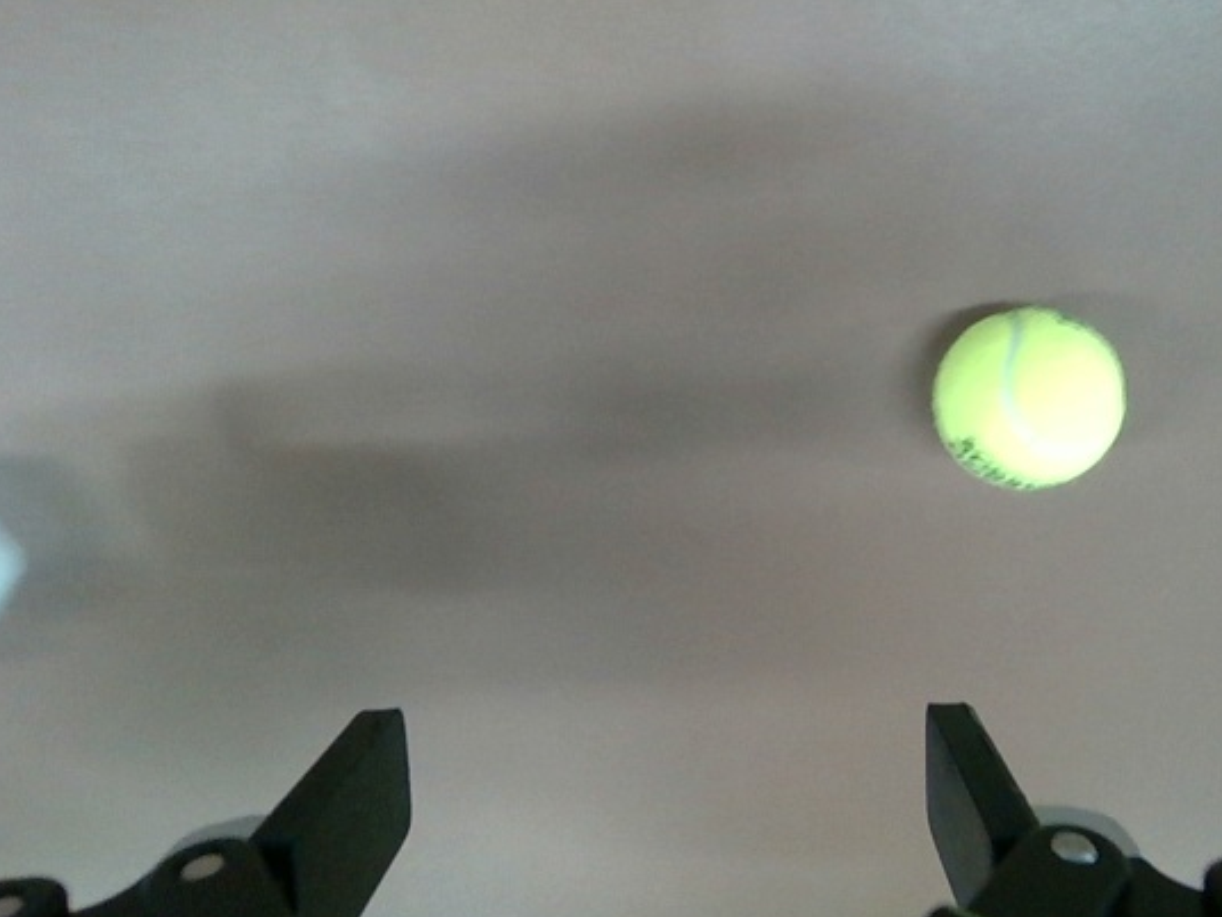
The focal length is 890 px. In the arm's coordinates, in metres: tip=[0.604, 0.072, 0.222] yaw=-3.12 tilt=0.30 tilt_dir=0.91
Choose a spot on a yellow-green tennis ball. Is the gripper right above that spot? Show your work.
Yellow-green tennis ball: pixel (1031, 384)
Going straight down, the gripper lands at: (798, 360)
Error right in the picture ~ 0.086 m
Error up in the picture ~ 0.012 m, after correcting for the viewing angle (in raw pixels, the point is below the landing spot)
Picture right, in the arm's axes = (cos(yaw), sin(yaw)) = (cos(-3.12), sin(-3.12)) = (-1.000, -0.022)
Picture up, in the arm's axes = (-sin(yaw), cos(yaw)) = (0.022, -1.000)
Move = error right * picture right + error up * picture up = 0.086 * (-1.000, -0.022) + 0.012 * (0.022, -1.000) = (-0.086, -0.014) m
Target = tip + move = (0.604, 0.072) + (-0.086, -0.014) = (0.518, 0.058) m
Length of the move = sqrt((-0.086)**2 + (-0.014)**2) = 0.087 m
Lined up (within 0.02 m)? 0.087 >= 0.02, so no
